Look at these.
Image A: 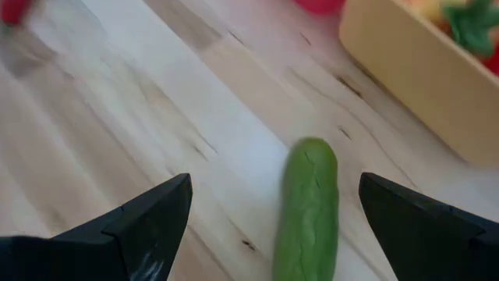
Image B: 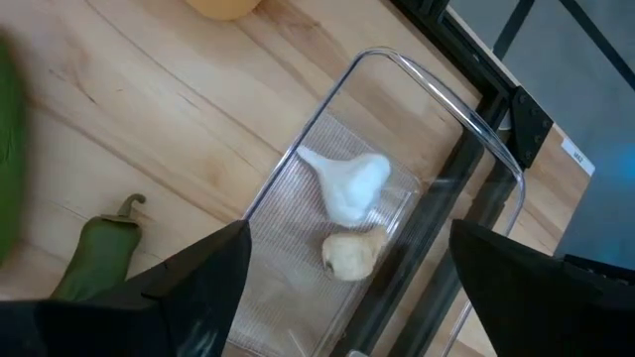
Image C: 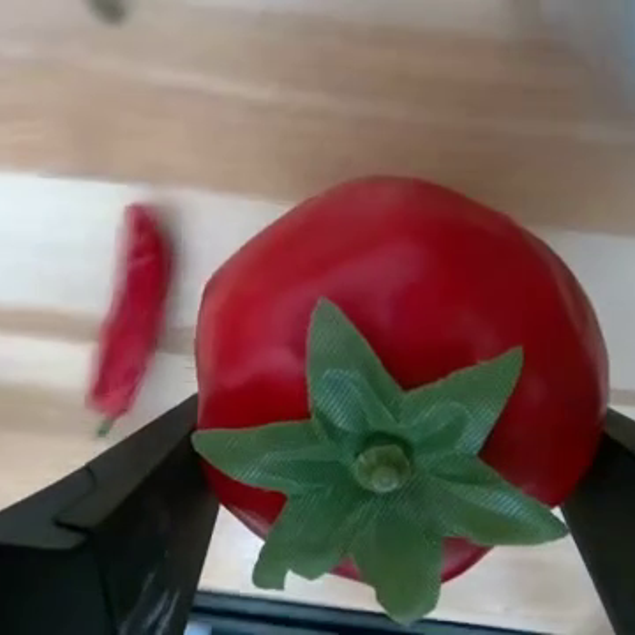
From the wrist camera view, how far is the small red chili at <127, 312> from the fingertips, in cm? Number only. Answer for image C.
6.8

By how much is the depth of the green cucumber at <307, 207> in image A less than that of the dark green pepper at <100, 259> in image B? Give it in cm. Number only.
4.1

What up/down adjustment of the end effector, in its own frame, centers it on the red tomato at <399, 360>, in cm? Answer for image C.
2.5 up

